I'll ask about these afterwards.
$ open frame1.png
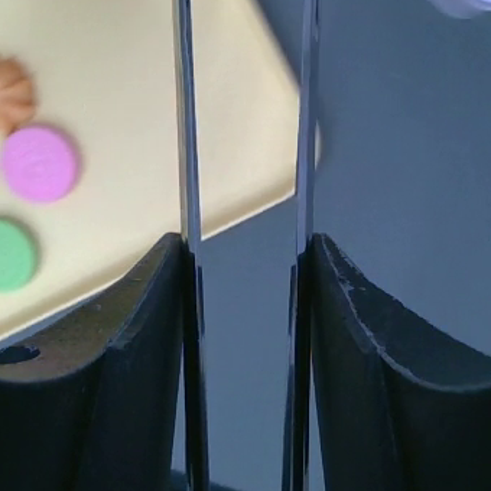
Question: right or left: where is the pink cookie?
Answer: left

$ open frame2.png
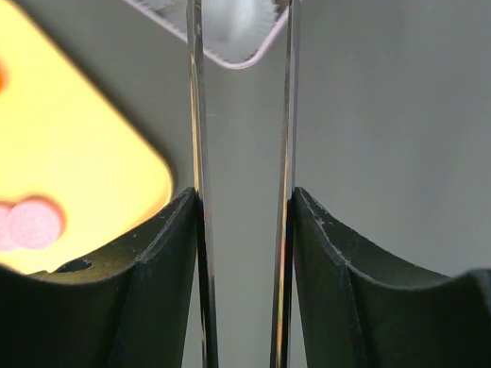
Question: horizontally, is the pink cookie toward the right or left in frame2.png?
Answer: left

